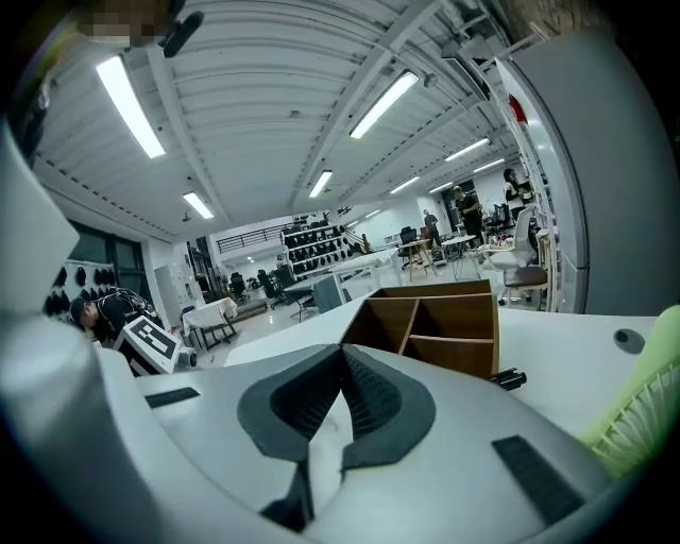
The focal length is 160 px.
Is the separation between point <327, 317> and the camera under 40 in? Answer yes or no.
yes
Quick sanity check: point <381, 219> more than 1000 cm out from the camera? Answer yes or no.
no
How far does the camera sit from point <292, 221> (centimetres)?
490.0 cm, roughly.
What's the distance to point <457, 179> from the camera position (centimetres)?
412.7 cm, roughly.
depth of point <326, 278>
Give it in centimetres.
Close to 217.8 cm.
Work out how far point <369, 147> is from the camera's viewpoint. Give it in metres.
Close to 2.886 m.
